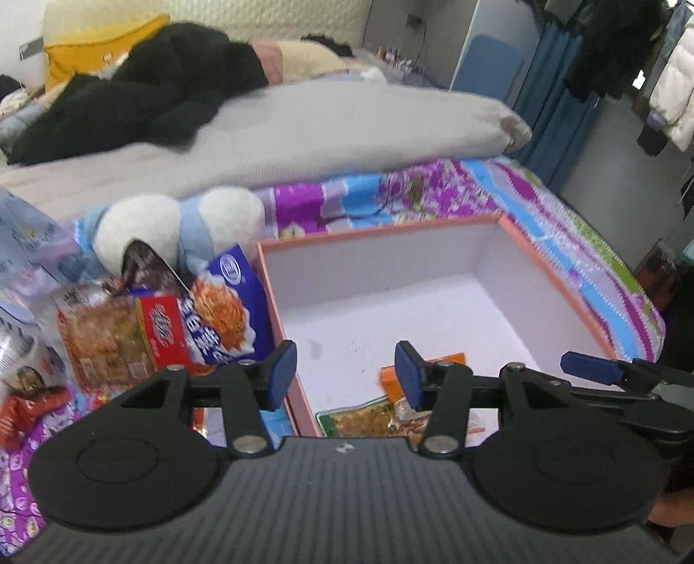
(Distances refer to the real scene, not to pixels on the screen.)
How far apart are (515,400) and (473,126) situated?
0.866 m

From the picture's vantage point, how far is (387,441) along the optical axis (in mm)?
61

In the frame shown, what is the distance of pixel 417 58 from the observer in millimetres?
1715

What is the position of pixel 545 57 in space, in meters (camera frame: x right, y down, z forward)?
(1.381, -1.484, 1.554)

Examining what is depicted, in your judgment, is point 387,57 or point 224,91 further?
point 387,57

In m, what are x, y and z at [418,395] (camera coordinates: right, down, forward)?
(0.024, 0.040, 0.099)

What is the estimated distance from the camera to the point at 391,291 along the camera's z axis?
43.2 centimetres

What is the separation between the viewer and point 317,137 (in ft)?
1.880

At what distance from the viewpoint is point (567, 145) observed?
5.616ft

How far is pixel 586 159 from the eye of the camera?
5.602ft

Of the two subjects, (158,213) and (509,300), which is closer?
(158,213)

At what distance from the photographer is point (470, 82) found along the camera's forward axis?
1487mm

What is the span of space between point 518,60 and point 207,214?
65.25 inches

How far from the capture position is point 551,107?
169.5 cm

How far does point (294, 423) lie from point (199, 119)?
1.934 ft

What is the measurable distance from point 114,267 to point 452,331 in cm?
41.6

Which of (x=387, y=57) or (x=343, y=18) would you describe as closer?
(x=343, y=18)

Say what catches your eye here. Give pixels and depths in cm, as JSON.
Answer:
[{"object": "pink-rimmed box", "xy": [547, 278], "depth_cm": 35.3}, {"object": "green-edged snack packet", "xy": [365, 423], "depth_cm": 30.3}, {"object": "blue packet", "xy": [226, 313], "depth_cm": 27.2}, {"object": "grey quilt", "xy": [325, 126], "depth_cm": 61.2}]
